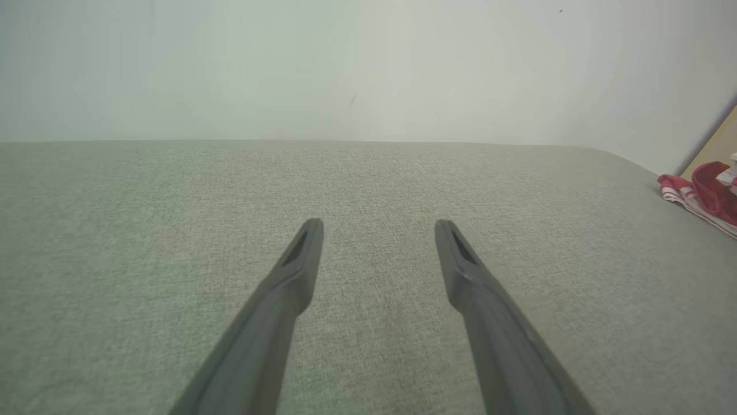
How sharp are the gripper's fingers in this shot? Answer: Somewhat blurry and soft.
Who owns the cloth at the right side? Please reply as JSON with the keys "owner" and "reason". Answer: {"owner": null, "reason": "The photo doesn't show who the cloth belongs to."}
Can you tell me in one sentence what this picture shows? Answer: Two grey gripper fingers reach over a mostly bare, grey-green surface in front of a pale wall, with a bit of red and white cloth at the right edge.
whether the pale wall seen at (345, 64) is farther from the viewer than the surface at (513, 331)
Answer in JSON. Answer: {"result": true}
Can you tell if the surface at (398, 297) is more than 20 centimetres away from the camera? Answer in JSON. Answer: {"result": false}
